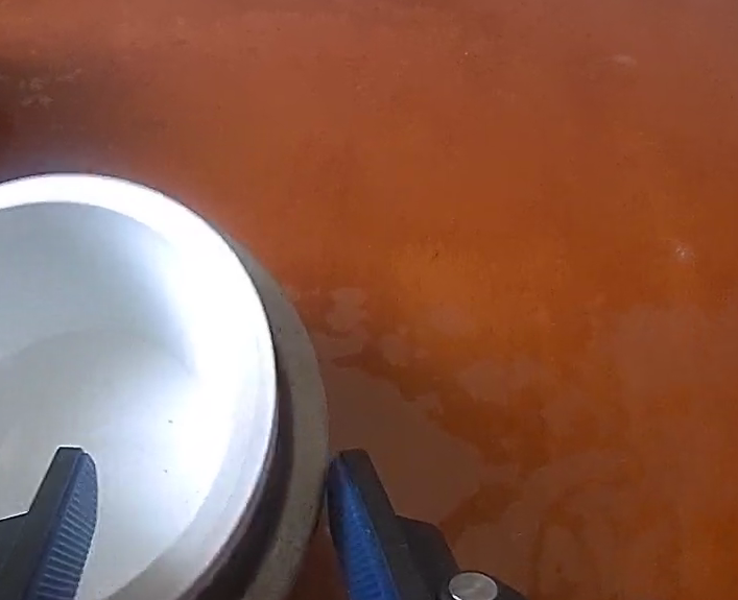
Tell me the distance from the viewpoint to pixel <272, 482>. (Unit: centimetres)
Close to 11.0 cm.

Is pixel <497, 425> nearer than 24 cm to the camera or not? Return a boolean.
True

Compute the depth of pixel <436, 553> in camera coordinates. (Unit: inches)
3.6 in from the camera.

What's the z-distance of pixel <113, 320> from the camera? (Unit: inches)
I'd say 6.1 in.

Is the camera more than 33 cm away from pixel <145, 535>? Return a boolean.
False

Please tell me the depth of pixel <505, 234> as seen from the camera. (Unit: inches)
About 9.0 in from the camera.

